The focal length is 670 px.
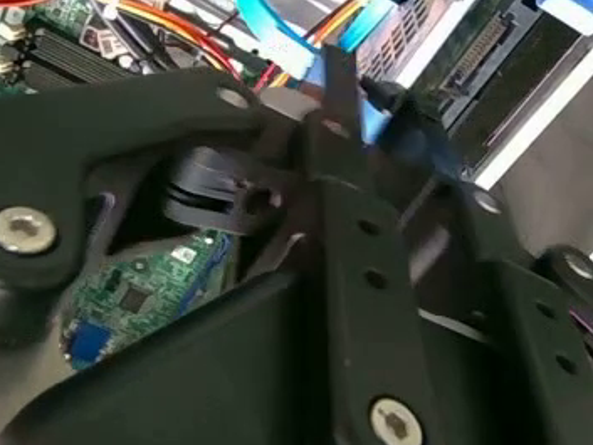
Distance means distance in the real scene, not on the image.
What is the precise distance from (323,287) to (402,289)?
11 mm

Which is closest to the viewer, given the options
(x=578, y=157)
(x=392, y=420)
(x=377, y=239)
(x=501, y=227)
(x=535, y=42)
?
(x=392, y=420)

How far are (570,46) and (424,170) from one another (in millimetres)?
75

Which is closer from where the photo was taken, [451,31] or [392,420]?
[392,420]

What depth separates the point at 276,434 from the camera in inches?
2.71

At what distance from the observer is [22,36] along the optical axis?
320 mm

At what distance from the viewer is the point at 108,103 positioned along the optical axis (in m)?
0.094

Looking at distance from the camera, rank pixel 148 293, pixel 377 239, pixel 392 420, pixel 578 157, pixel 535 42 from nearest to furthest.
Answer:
pixel 392 420 < pixel 377 239 < pixel 535 42 < pixel 578 157 < pixel 148 293

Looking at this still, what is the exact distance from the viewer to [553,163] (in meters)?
0.283

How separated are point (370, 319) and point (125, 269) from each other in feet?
1.221

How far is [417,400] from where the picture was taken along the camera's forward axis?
0.071 m

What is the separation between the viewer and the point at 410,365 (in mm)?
75

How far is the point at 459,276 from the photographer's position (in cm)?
11.1

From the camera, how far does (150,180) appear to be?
10.3 cm

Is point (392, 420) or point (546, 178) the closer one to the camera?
point (392, 420)

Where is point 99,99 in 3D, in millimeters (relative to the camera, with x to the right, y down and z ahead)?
(-28, -18, 94)

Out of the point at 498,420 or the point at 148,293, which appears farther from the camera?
the point at 148,293

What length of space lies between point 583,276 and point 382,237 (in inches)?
1.86

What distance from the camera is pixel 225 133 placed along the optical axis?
0.346 feet

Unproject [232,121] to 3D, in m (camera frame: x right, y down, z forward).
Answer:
(-0.010, -0.016, 0.106)

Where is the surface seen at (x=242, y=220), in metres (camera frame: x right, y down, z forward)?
(-0.009, 0.000, 0.112)

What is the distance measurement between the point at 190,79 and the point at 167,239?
0.027 m

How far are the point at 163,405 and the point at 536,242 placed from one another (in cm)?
23.0
